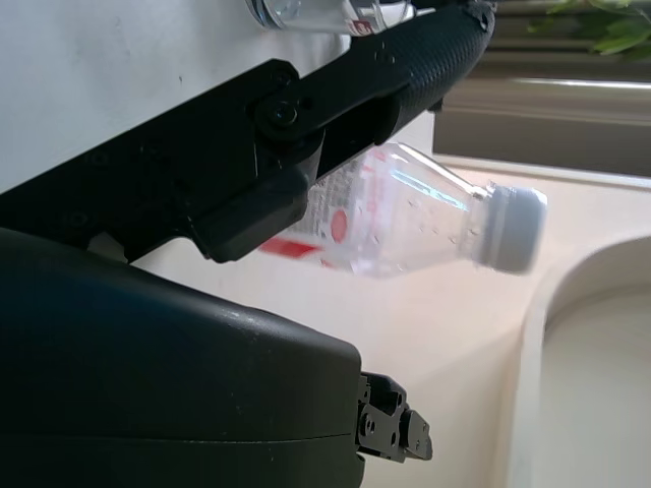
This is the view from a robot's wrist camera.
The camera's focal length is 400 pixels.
Question: what depth is pixel (83, 425) at
Answer in millimeters. Digits only.
Answer: 49

Question: What depth would a depth sensor at the camera report for pixel (179, 414)? Answer in millimeters. Digits only.
Answer: 58

Question: How far is it from pixel (103, 307) over to pixel (206, 357)? Answer in millimeters. Digits only.
Answer: 17

